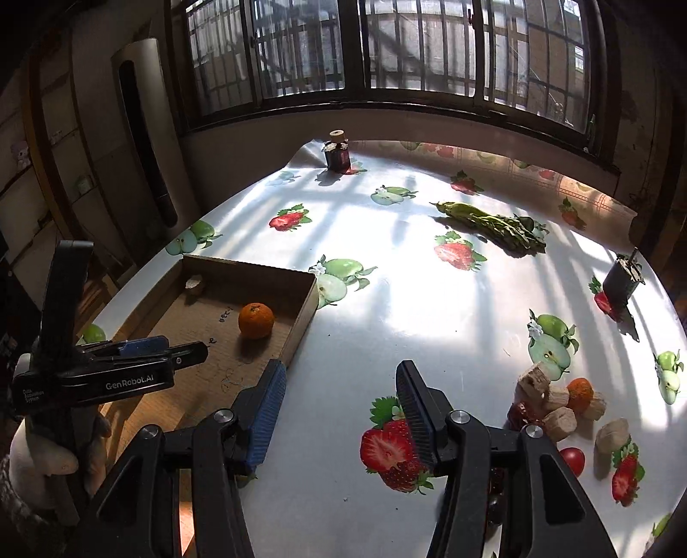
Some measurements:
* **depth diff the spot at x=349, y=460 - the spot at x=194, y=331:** -93 mm.
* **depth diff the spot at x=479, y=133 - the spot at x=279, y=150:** -451 mm.
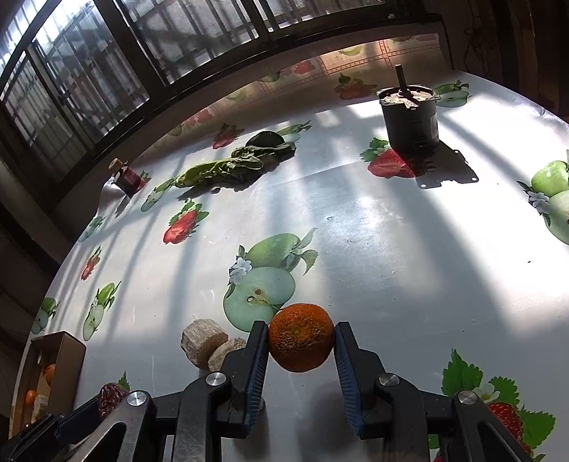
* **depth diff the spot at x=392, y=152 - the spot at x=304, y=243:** 44 mm.
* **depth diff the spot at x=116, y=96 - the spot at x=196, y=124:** 608 mm.
